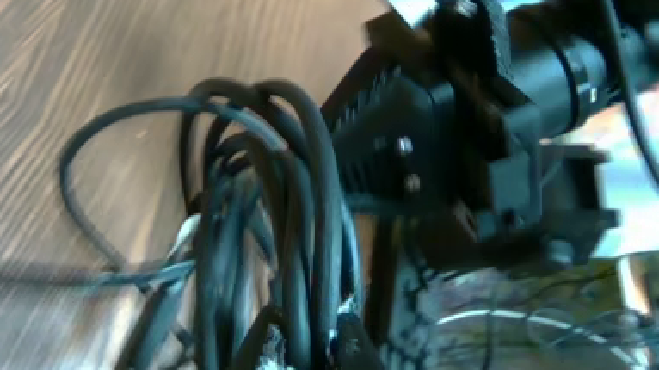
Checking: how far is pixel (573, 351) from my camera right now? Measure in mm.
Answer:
1329 mm
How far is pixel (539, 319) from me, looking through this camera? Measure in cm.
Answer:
137.8 cm
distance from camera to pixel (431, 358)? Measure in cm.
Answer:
44.8 cm
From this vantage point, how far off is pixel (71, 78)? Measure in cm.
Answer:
27.7 cm
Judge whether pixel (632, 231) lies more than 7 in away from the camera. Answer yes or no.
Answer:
yes
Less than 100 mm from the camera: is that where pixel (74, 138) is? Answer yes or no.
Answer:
no
